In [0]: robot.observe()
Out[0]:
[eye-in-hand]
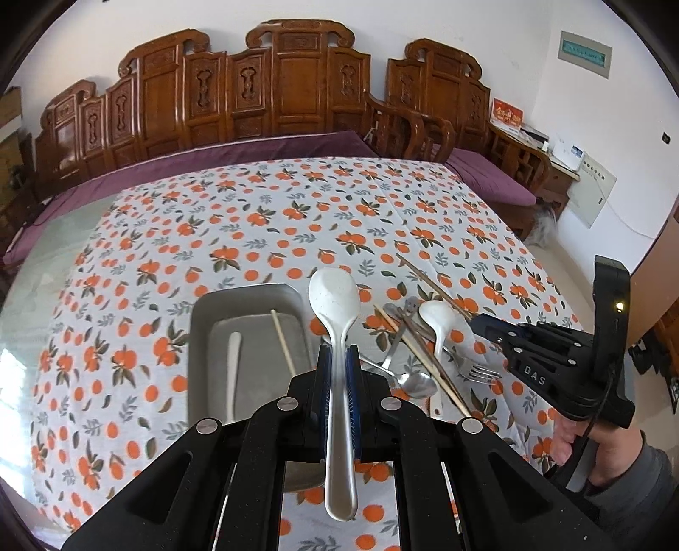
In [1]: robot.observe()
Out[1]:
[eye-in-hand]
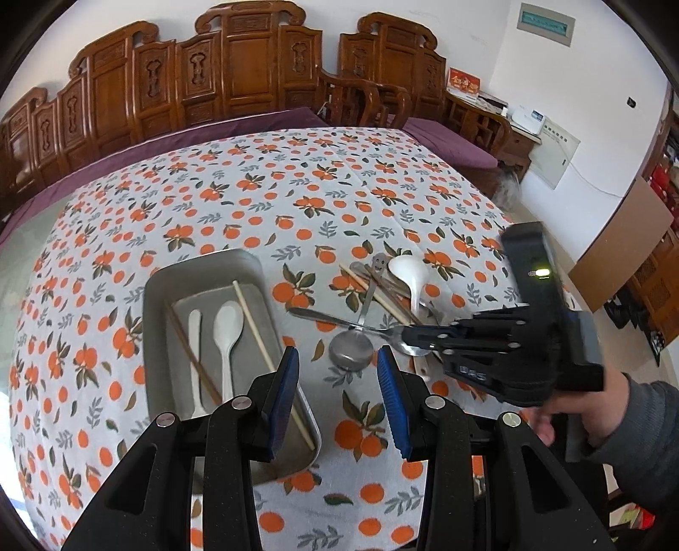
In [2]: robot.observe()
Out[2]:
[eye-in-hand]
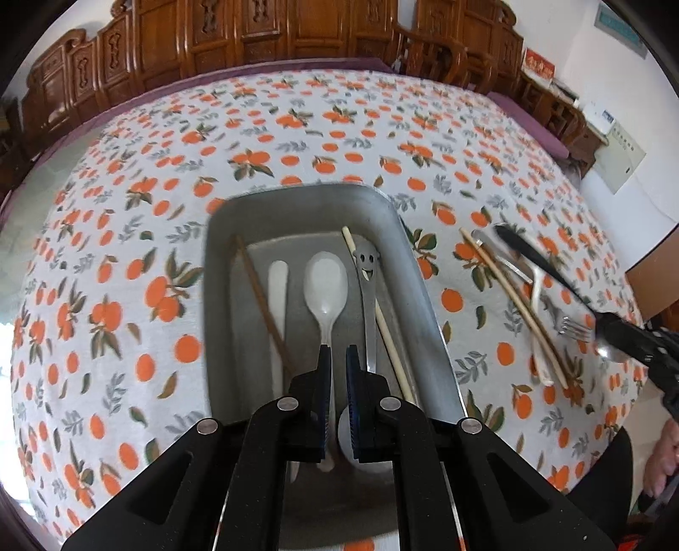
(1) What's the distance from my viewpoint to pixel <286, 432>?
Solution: The camera is 71 millimetres from pixel <286, 432>.
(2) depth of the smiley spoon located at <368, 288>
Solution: It's about 192 millimetres away.
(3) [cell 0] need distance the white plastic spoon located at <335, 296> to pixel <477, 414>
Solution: It's about 247 millimetres.
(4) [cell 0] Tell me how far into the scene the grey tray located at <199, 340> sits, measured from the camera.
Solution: It's 257 millimetres away.
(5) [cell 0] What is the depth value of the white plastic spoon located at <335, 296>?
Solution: The depth is 142 millimetres.
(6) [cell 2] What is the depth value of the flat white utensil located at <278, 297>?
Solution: Estimated at 177 millimetres.
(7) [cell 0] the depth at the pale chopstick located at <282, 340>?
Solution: I'd estimate 292 millimetres.
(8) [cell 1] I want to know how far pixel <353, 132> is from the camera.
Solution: About 632 millimetres.
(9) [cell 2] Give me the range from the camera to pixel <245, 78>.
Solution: Around 402 millimetres.
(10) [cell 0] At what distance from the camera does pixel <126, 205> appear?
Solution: Its depth is about 471 millimetres.
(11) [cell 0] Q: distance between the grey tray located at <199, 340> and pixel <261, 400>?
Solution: Best guess: 95 millimetres.
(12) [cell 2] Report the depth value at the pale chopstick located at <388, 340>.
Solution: Estimated at 174 millimetres.
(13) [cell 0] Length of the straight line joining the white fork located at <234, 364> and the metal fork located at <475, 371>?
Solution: The distance is about 291 millimetres.
